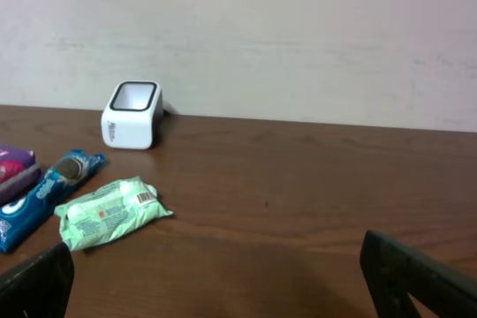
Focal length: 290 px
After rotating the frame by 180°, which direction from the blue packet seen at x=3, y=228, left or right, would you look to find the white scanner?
left

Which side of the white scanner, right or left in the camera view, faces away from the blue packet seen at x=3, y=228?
right

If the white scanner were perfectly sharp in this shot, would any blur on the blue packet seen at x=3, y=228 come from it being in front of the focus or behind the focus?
in front of the focus

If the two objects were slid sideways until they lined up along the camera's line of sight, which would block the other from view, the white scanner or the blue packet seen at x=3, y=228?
the blue packet

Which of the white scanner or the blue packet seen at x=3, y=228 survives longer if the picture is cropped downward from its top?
the blue packet

